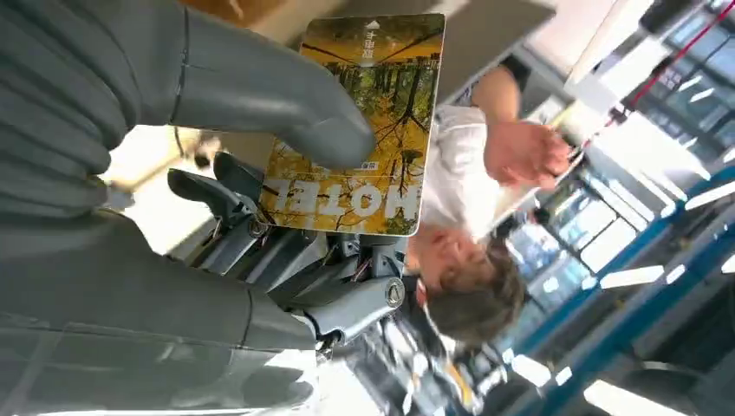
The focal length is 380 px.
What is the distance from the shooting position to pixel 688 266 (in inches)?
139.17

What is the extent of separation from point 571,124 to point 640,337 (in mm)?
2237

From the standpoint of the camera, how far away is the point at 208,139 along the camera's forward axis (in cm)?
53.7

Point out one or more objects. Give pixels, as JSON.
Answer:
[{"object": "card", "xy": [381, 173]}]

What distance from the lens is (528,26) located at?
37.7 centimetres

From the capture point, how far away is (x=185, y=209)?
2.069 ft

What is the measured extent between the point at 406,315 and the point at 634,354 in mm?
2761

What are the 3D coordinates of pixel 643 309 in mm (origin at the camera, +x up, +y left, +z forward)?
(-954, -2651, 3572)

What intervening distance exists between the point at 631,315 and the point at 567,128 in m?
2.040

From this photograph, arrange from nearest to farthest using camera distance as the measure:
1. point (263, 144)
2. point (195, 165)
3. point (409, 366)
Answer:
point (263, 144) < point (195, 165) < point (409, 366)

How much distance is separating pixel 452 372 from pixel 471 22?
1911 millimetres

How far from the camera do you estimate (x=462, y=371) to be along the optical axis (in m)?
2.030

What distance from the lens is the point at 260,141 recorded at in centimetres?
41.5

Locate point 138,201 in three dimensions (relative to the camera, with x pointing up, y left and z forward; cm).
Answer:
(1.4, 33.6, 54.4)

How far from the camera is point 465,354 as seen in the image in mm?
2043

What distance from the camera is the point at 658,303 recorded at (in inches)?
139.45

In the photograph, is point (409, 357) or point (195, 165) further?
point (409, 357)
